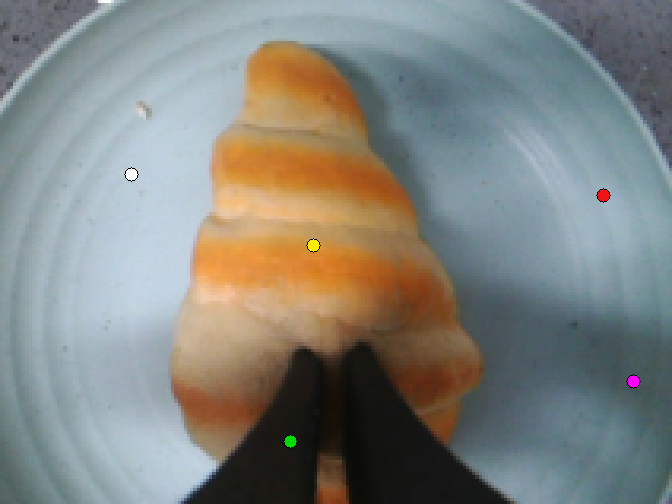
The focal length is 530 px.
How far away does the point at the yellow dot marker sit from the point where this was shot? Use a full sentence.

Relative to the camera, the point at the yellow dot marker sits at a depth of 0.12 m.

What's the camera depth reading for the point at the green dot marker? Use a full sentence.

The range from the camera to the point at the green dot marker is 0.08 m.

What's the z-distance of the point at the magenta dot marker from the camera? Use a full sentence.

From where the picture was taken, the point at the magenta dot marker is about 0.16 m away.

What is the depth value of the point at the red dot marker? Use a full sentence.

Seen from the camera, the point at the red dot marker lies at a depth of 0.16 m.

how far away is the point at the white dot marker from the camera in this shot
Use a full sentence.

The range from the camera to the point at the white dot marker is 0.16 m.

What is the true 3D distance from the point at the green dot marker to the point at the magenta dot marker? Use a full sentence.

In the real scene, the point at the green dot marker and the point at the magenta dot marker are separated by 0.12 m, point to point.

